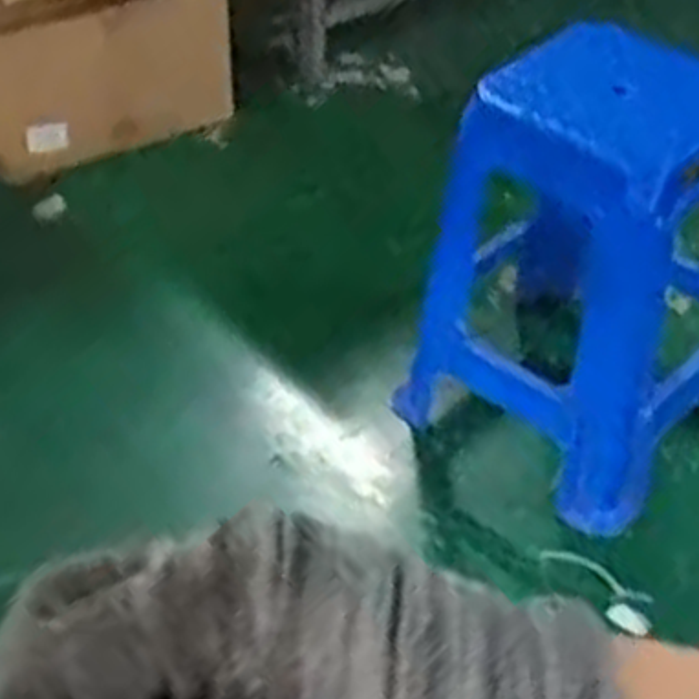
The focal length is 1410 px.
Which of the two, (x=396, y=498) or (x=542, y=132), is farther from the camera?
(x=396, y=498)

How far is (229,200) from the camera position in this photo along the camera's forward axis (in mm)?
2386

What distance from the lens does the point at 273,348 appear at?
2.392m

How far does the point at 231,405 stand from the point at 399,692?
5.714 ft

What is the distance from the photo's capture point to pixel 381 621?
266 mm

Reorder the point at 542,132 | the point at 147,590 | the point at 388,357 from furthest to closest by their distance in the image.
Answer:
the point at 388,357
the point at 542,132
the point at 147,590

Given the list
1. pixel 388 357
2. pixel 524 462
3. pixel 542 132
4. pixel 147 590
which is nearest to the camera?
pixel 147 590

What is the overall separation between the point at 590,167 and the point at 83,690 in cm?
154.2

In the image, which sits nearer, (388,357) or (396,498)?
(396,498)

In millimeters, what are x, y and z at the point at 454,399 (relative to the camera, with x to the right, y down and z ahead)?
(143, 68, 1927)

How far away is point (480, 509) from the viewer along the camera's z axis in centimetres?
193.1

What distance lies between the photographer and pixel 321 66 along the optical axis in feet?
8.622

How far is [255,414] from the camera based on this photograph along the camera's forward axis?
6.551 feet

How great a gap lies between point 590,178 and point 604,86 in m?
0.117

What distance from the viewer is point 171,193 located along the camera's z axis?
2420 millimetres

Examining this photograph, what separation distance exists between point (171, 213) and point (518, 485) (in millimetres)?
846

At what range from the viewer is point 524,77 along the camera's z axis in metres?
1.690

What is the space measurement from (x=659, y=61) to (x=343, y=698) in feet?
5.056

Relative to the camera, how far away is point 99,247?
7.964 feet

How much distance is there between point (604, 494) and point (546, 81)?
1.787 feet

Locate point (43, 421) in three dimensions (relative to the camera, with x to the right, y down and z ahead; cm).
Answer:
(-42.0, 9.7, 198.7)

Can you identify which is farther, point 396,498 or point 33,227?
point 33,227

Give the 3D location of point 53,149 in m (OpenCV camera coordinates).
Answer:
(-0.495, -0.337, 2.385)
